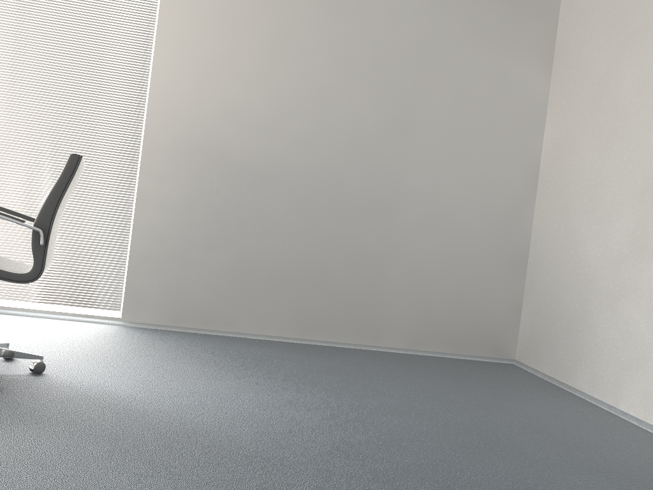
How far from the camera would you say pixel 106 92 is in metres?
4.16

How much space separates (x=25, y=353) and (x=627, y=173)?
3.53m

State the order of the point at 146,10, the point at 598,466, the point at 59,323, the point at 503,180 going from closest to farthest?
the point at 598,466 < the point at 59,323 < the point at 146,10 < the point at 503,180

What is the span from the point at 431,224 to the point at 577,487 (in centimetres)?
258

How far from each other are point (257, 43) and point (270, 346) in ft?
7.38

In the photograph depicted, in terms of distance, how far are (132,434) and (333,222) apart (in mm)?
2545

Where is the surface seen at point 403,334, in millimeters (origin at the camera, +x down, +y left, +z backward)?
(701, -610, -4455)

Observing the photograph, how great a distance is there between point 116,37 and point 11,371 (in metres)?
2.59

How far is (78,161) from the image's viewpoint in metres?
2.52

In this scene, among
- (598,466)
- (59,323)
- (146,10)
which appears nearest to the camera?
(598,466)

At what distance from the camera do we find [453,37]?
4454mm

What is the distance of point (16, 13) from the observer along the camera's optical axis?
4.06m

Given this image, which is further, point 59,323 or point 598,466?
point 59,323

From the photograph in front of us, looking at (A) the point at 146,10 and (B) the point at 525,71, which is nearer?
(A) the point at 146,10

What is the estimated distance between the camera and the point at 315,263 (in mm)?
4341

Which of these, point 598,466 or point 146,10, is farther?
point 146,10

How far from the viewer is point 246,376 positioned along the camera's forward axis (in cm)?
313

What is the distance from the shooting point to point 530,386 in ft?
12.4

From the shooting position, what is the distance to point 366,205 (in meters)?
4.39

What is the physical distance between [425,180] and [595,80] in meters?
1.37

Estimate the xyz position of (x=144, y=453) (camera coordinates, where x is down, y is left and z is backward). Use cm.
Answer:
(71, 62, -193)

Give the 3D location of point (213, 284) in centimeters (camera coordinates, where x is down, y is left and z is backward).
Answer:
(29, 84, -424)

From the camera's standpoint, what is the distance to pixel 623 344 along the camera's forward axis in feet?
11.0
